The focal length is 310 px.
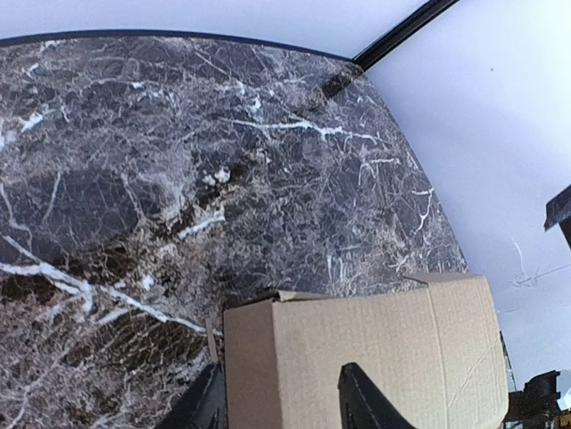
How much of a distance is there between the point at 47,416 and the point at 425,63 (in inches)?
29.79

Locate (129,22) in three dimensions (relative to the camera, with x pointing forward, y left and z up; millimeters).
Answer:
(248, 153, 199)

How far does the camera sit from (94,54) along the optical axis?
0.21 metres

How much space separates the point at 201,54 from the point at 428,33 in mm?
512

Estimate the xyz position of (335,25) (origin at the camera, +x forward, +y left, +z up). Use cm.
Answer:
(44.7, -9.9, 32.4)

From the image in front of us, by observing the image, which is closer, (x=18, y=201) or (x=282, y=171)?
(x=18, y=201)

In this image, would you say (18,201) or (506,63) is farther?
(506,63)

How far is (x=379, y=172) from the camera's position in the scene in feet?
1.39

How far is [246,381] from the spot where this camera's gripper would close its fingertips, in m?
0.08

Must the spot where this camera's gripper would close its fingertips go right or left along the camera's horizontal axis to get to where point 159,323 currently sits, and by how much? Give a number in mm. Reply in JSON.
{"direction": "left", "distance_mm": 77}

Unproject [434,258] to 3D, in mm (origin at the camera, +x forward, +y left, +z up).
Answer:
(443, -251, -69)

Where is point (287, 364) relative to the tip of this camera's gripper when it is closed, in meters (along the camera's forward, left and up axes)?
(0.052, -0.003, -0.022)

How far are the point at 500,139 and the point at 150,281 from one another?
63.6 cm

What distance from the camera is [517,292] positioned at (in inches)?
20.84

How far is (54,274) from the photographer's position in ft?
0.47

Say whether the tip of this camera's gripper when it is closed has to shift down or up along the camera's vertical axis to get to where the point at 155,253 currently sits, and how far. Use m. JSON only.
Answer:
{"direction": "up", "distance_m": 0.029}

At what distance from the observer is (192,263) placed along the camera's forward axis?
0.671 feet

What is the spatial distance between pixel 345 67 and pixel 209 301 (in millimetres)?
490

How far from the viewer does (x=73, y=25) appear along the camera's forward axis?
0.21 m

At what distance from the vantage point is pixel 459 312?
0.565ft

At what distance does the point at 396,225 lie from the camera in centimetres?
39.6

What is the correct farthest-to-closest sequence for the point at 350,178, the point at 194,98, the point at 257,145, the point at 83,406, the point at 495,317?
1. the point at 350,178
2. the point at 257,145
3. the point at 194,98
4. the point at 495,317
5. the point at 83,406

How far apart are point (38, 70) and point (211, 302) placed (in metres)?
0.23

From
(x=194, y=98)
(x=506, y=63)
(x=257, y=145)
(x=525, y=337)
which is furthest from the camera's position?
(x=525, y=337)

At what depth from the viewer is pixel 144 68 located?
0.778 ft

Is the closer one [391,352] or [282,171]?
[391,352]

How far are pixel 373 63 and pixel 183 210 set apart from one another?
0.59 metres
